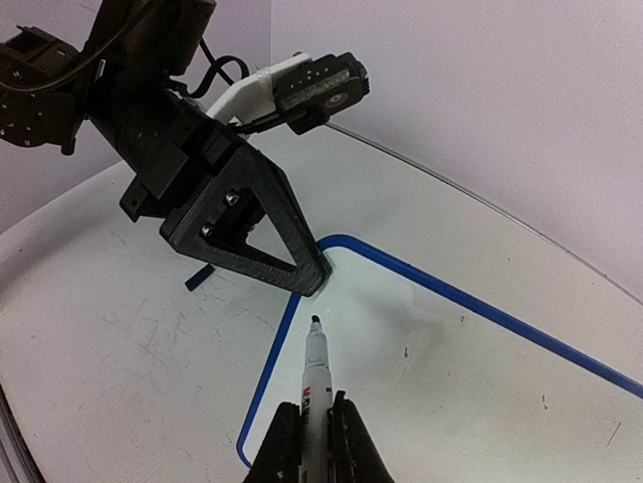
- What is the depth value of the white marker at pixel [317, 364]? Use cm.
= 10.9
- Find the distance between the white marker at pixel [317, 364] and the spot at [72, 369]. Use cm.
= 34.5
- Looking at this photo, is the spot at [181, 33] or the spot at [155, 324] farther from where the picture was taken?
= spot at [155, 324]
